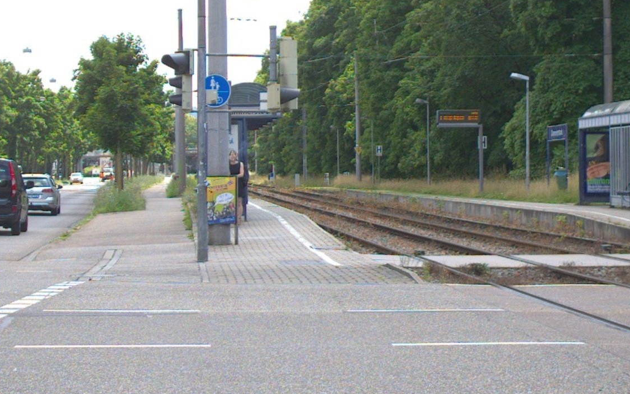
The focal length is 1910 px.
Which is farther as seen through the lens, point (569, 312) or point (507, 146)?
point (507, 146)

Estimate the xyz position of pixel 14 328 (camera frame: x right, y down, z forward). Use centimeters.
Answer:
(-260, 113, 1649)

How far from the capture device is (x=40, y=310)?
18721mm

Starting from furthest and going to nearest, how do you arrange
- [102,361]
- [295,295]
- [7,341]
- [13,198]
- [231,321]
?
[13,198] > [295,295] > [231,321] > [7,341] > [102,361]

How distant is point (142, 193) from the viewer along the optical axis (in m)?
68.2

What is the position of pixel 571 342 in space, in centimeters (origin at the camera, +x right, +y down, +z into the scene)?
(206, 116, 1543)

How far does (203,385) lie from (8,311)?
669cm

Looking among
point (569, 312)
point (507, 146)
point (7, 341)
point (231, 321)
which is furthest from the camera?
point (507, 146)

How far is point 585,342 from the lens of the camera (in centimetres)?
1541

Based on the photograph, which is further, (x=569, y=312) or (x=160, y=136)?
(x=160, y=136)

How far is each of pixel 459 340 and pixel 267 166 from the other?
2672 centimetres

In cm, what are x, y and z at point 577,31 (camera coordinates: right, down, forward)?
(1031, -647, 7561)

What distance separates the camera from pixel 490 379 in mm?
12706

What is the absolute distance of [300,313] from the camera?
18.5 meters

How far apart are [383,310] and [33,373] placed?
6452mm

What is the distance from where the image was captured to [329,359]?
14082mm

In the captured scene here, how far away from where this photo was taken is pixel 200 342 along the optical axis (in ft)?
50.2

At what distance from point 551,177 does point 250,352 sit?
204ft

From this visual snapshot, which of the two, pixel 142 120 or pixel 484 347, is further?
pixel 142 120

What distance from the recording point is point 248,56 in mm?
29696

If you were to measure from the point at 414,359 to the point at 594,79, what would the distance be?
6073 centimetres

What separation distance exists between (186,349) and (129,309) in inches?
166

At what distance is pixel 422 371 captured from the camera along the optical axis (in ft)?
43.2
